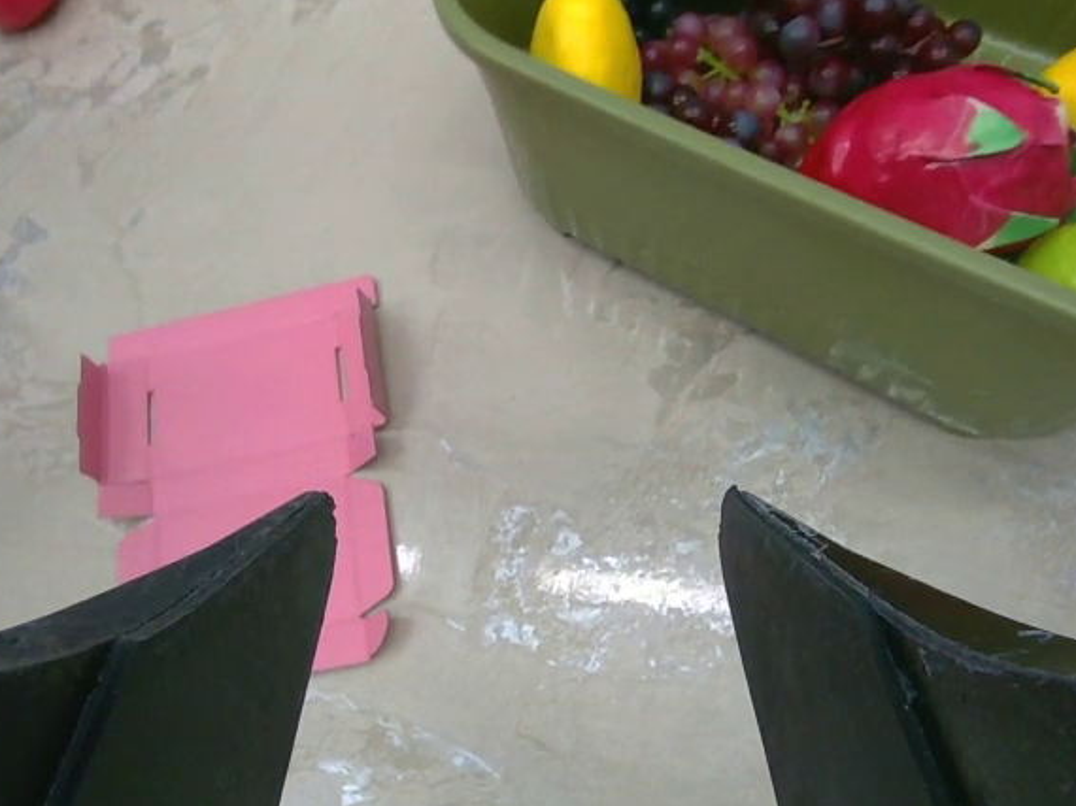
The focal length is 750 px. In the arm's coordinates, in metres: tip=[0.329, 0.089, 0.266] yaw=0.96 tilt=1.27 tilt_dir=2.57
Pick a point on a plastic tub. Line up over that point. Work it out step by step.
Plastic tub: at (965, 338)
Going straight down, the gripper lands at: (600, 637)
Error right in the picture ~ 0.155 m
Error up in the picture ~ 0.099 m
Picture right, in the arm's axes = (cos(yaw), sin(yaw)) = (cos(0.96), sin(0.96)) = (0.574, 0.819)
Picture up, in the arm's axes = (-sin(yaw), cos(yaw)) = (-0.819, 0.574)
Move = error right * picture right + error up * picture up = 0.155 * (0.574, 0.819) + 0.099 * (-0.819, 0.574) = (0.008, 0.184) m
Goal = tip + move = (0.329, 0.089) + (0.008, 0.184) = (0.337, 0.273) m
Distance to move = sqrt(0.008**2 + 0.184**2) = 0.184 m
Lined up already (within 0.02 m)? 0.184 >= 0.02, so no
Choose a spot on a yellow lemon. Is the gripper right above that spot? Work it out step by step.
Yellow lemon: at (584, 36)
Going straight down, the gripper lands at: (600, 637)
Error right in the picture ~ 0.011 m (measured in the arm's xy plane; from this camera angle, the point appears left of the landing spot)
Error up in the picture ~ 0.260 m
Picture right, in the arm's axes = (cos(yaw), sin(yaw)) = (cos(0.96), sin(0.96)) = (0.574, 0.819)
Picture up, in the arm's axes = (-sin(yaw), cos(yaw)) = (-0.819, 0.574)
Move = error right * picture right + error up * picture up = 0.011 * (0.574, 0.819) + 0.260 * (-0.819, 0.574) = (-0.207, 0.158) m
Goal = tip + move = (0.329, 0.089) + (-0.207, 0.158) = (0.122, 0.247) m
Distance to move = sqrt((-0.207)**2 + 0.158**2) = 0.260 m
Lined up (within 0.02 m)? 0.260 >= 0.02, so no
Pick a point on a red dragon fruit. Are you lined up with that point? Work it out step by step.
Red dragon fruit: at (965, 150)
Going straight down, the gripper lands at: (600, 637)
Error right in the picture ~ 0.171 m
Error up in the picture ~ 0.185 m
Picture right, in the arm's axes = (cos(yaw), sin(yaw)) = (cos(0.96), sin(0.96)) = (0.574, 0.819)
Picture up, in the arm's axes = (-sin(yaw), cos(yaw)) = (-0.819, 0.574)
Move = error right * picture right + error up * picture up = 0.171 * (0.574, 0.819) + 0.185 * (-0.819, 0.574) = (-0.053, 0.246) m
Goal = tip + move = (0.329, 0.089) + (-0.053, 0.246) = (0.276, 0.335) m
Distance to move = sqrt((-0.053)**2 + 0.246**2) = 0.252 m
Lined up (within 0.02 m)? 0.252 >= 0.02, so no
